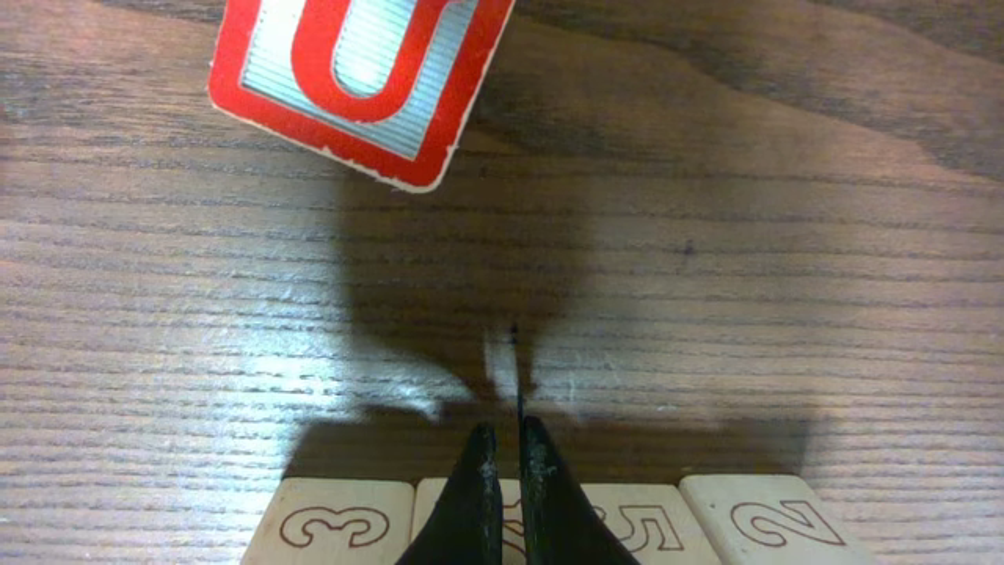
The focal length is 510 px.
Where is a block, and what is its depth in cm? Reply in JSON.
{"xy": [333, 520], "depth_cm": 10.2}
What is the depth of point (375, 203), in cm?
9.5
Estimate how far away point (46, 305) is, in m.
0.096
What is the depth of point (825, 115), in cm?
9.6
